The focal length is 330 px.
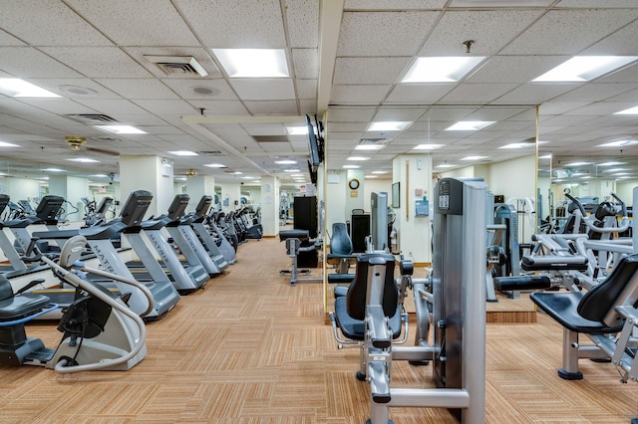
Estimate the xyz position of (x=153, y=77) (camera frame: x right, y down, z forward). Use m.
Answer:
(-1.67, -1.36, 3.36)

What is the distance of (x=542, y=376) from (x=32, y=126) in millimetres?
7483

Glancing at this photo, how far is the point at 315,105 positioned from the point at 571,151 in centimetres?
698

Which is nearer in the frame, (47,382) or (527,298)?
(47,382)

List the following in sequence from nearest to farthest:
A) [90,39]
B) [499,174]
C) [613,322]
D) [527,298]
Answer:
[613,322] → [90,39] → [527,298] → [499,174]

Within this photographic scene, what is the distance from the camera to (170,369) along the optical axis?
2885mm

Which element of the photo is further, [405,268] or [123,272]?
[123,272]

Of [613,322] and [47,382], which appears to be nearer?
[613,322]

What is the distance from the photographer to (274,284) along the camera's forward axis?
5941mm

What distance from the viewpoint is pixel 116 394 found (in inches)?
98.9

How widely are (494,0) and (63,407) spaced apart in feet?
13.0

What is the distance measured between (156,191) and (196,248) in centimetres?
262

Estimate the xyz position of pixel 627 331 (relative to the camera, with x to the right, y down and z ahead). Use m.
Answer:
(1.86, 0.73, 2.02)

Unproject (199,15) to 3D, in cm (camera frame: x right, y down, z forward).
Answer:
(-82, -135, 229)

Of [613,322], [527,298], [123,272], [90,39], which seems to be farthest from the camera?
[527,298]

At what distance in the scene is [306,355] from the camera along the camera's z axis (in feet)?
10.3

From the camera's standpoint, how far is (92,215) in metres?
8.89

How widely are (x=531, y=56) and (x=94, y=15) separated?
11.4 ft

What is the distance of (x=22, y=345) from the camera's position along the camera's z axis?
291 centimetres

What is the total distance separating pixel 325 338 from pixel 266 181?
1052 cm

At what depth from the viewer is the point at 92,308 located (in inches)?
113

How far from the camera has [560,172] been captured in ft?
28.9

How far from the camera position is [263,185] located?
1339 centimetres
